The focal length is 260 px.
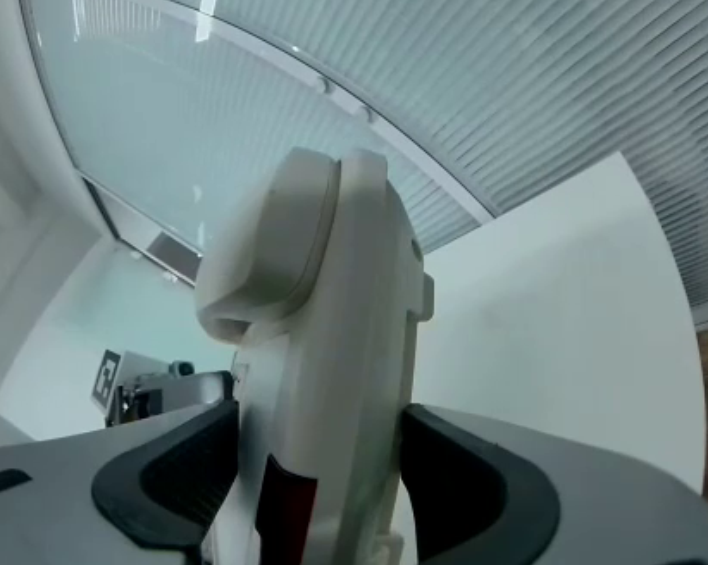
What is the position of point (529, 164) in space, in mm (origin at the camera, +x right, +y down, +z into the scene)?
(330, -212, 419)

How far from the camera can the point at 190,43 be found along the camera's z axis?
1.215 ft

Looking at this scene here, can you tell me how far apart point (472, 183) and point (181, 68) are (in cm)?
70.9

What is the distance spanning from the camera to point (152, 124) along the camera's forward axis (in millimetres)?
578

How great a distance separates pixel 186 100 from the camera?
49.4 centimetres

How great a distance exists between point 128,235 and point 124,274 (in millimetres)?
345

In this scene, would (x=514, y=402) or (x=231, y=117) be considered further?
(x=231, y=117)

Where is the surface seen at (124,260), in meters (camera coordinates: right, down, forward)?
(-1.849, -0.167, 1.633)

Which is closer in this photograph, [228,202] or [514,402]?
[514,402]

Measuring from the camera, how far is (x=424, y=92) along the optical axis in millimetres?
382

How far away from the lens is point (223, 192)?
0.755 m

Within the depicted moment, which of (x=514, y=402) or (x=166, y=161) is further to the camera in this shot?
(x=166, y=161)

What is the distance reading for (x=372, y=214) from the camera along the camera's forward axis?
3.47 inches

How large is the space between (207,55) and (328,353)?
0.669 m

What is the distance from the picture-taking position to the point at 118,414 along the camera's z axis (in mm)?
153

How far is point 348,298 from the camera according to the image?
82 millimetres

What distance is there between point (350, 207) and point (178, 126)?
2.654ft
